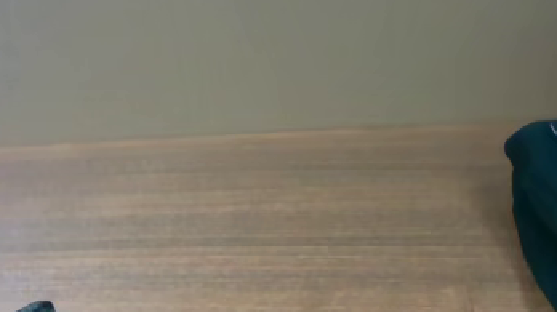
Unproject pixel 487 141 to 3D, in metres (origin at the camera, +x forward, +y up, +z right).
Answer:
(0.541, 0.016, 0.226)

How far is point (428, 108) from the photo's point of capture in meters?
0.601

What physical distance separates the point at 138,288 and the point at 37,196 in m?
0.227

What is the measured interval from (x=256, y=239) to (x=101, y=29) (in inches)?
12.99

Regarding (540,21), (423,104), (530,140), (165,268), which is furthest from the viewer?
(423,104)

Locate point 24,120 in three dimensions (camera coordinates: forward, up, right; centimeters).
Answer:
(69.0, 4.6, -32.2)

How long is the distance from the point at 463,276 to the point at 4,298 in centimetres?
35.2

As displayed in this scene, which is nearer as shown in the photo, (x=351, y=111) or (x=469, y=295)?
(x=469, y=295)

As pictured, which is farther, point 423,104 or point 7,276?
point 423,104

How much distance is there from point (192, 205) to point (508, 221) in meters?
0.288

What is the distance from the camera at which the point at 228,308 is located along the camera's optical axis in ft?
1.240

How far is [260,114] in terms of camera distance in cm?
63.7

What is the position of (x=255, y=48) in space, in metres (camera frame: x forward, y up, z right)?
(0.597, 0.123, -0.025)

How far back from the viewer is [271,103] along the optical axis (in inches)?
24.69

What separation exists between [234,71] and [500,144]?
1.018 feet

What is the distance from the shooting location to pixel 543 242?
0.352 m

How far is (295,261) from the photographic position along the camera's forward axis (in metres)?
0.412

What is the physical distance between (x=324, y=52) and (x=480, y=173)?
0.724ft

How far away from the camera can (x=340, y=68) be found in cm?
59.2

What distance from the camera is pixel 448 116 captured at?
23.68 inches

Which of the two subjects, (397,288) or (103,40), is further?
(103,40)

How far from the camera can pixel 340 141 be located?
1.933 feet

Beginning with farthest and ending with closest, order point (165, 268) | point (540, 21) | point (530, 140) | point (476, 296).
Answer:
point (540, 21) → point (165, 268) → point (530, 140) → point (476, 296)
